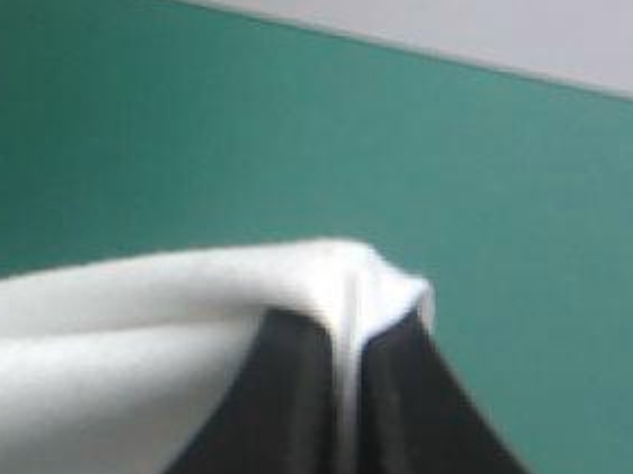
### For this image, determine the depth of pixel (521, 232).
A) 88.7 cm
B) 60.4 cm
B)

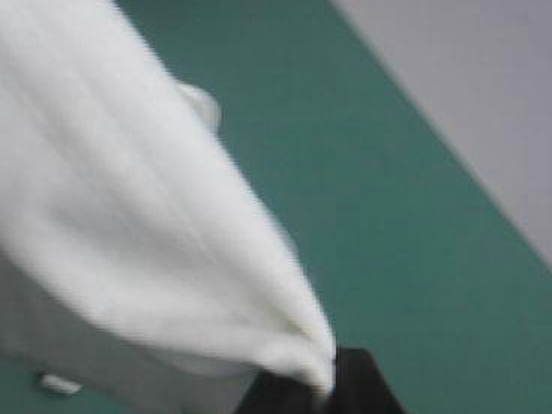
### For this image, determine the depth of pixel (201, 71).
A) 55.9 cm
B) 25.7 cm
A)

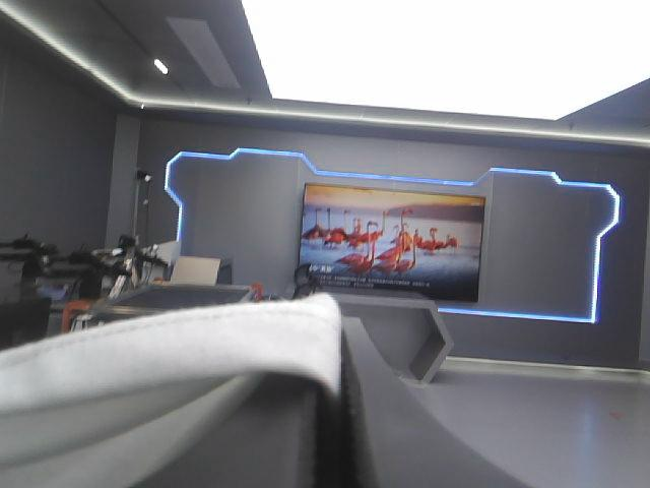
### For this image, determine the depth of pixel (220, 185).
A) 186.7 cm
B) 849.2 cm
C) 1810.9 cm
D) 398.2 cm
D)

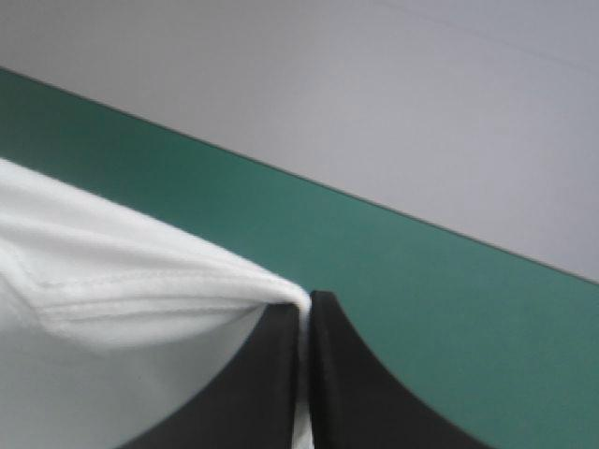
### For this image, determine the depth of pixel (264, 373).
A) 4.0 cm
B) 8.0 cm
B)

